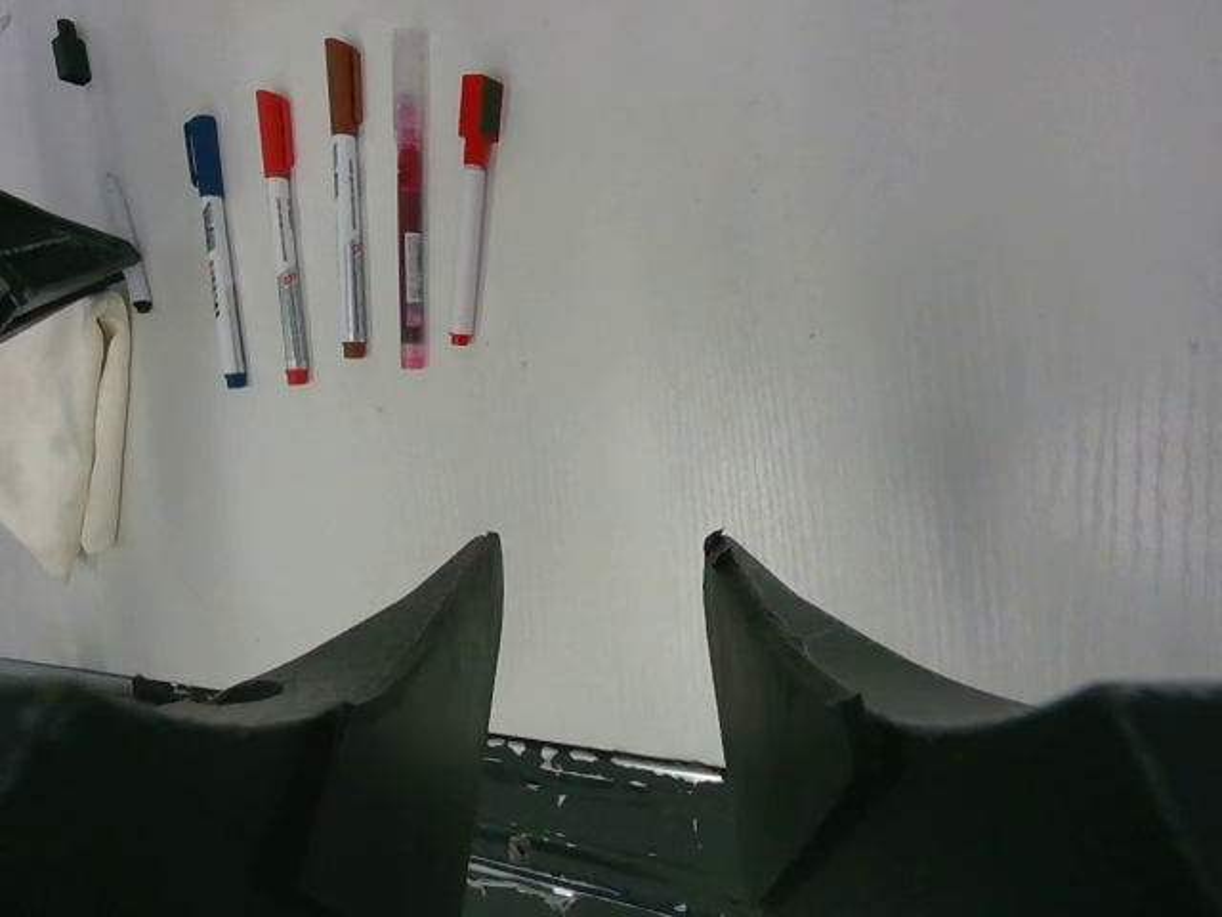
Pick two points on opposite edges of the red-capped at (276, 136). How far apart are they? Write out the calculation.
Real size: about 3.9 cm
Endpoints: (272, 93), (281, 176)
Size in the image = sqrt((281 - 272)^2 + (176 - 93)^2) = 83 px
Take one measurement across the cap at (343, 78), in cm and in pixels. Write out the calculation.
Real size: about 4.0 cm
Endpoints: (342, 42), (347, 135)
Size in the image = sqrt((347 - 342)^2 + (135 - 42)^2) = 93 px
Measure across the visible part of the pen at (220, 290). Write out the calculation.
Real size: about 13.9 cm
Endpoints: (198, 115), (233, 386)
Size in the image = sqrt((233 - 198)^2 + (386 - 115)^2) = 273 px
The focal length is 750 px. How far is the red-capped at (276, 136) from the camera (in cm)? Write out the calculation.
Distance = focal length * real size / size in the image = 750 * 3.9 / 83 = 35.2 cm
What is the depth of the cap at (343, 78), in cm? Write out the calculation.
Distance = focal length * real size / size in the image = 750 * 4.0 / 93 = 32.3 cm
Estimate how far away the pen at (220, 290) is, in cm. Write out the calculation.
Distance = focal length * real size / size in the image = 750 * 13.9 / 273 = 38.2 cm
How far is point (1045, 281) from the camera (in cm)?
21.3
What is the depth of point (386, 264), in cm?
33.6
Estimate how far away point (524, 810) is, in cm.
32.8
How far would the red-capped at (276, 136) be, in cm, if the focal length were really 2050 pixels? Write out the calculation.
Distance = focal length * real size / size in the image = 2050 * 3.9 / 83 = 96.3 cm
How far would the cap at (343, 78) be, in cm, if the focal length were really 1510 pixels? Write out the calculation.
Distance = focal length * real size / size in the image = 1510 * 4.0 / 93 = 64.9 cm
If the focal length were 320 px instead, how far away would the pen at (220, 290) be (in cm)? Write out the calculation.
Distance = focal length * real size / size in the image = 320 * 13.9 / 273 = 16.3 cm
